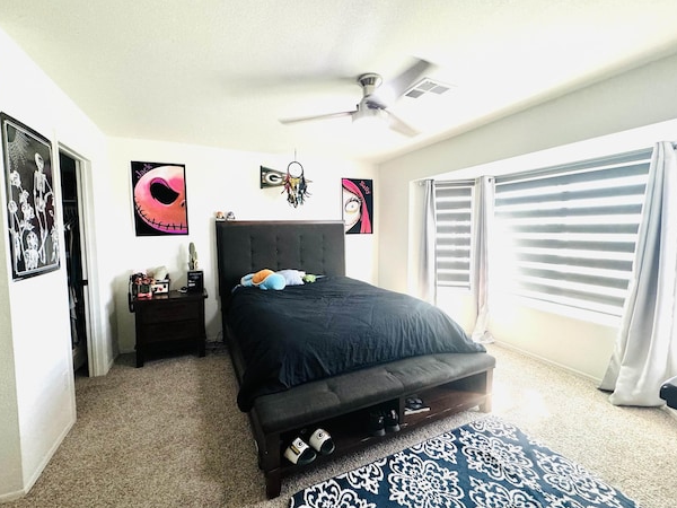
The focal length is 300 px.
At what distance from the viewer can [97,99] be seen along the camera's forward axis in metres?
2.25

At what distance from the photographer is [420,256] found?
409 cm

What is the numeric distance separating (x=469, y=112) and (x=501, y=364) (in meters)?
2.48

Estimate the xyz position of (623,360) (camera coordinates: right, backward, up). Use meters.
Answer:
(2.25, -2.40, -0.84)

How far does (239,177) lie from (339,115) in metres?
2.13

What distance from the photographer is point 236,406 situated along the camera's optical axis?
2300 mm

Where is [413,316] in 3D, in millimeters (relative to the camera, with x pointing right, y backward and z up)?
(577, -2306, -483)

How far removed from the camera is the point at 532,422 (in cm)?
215

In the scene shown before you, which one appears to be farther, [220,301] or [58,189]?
[220,301]

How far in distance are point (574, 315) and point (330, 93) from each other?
3.07m

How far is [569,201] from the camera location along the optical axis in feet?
10.1

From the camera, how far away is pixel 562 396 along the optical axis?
98.1 inches

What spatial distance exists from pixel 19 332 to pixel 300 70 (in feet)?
7.12

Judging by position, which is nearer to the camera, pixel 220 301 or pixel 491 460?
pixel 491 460

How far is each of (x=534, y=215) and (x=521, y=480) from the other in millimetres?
2680

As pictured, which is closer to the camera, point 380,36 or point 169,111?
point 380,36

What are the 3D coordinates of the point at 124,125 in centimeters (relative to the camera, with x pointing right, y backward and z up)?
(-209, -282, 125)

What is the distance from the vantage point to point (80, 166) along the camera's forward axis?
102 inches

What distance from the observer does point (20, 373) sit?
1514 mm

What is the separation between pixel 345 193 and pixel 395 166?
32.1 inches

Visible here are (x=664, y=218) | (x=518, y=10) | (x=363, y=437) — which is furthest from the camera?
(x=664, y=218)

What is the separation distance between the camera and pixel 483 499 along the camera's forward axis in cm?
154

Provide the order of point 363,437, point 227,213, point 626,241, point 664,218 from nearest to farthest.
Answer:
point 363,437 → point 664,218 → point 626,241 → point 227,213
